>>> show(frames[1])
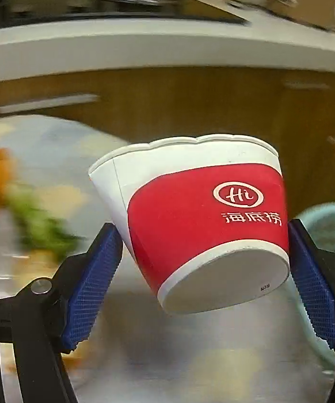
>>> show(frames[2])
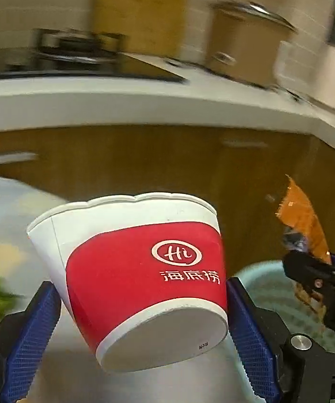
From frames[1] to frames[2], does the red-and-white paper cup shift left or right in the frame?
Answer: Left
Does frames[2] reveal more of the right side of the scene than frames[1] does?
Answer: Yes
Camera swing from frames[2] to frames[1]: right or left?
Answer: Left
